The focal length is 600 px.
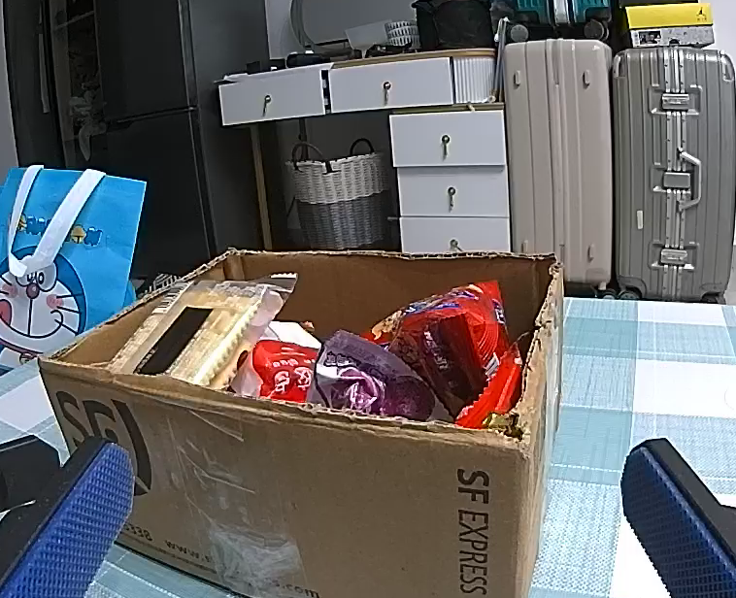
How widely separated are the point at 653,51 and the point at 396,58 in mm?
799

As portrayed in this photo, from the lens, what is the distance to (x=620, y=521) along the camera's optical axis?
267 millimetres

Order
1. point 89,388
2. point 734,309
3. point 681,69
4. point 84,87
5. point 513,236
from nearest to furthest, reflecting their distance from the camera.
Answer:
point 89,388 → point 734,309 → point 681,69 → point 513,236 → point 84,87

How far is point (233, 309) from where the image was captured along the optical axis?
283mm

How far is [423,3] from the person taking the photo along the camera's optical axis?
174.8 centimetres

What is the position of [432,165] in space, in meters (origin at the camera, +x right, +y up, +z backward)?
(0.207, 0.428, -1.876)

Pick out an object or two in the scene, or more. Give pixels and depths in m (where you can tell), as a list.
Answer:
- clear cracker pack (194, 331)
- blue Doraemon bag (54, 276): 0.629 m
- purple wrapper (370, 373): 0.240 m

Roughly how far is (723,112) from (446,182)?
90.4 cm

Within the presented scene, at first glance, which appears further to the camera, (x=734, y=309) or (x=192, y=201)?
(x=192, y=201)

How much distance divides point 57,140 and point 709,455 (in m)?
2.971

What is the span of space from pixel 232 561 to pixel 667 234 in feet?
5.586

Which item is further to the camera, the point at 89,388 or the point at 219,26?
the point at 219,26

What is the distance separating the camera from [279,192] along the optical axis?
232.9cm

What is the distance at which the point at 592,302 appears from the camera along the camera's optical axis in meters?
0.547

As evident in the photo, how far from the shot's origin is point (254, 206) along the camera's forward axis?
2341 mm

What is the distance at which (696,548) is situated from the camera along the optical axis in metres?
0.075

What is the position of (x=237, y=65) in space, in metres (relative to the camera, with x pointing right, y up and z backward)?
(-0.518, 0.916, -2.186)

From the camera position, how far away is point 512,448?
161 millimetres
